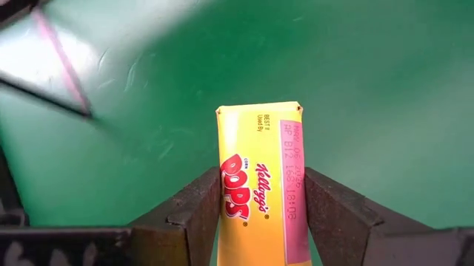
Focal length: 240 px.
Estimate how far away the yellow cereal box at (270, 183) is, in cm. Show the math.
Real size ≈ 3.2 cm
Edges: (222, 184), (303, 183)
Apparent size = √((303 - 222)² + (184 - 183)²) = 81 px
Depth = focal length · real size / apparent size = 240 · 3.2 / 81 = 9.5 cm
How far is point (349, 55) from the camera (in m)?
0.239
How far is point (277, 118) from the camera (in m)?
0.099
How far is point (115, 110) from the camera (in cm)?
25.6
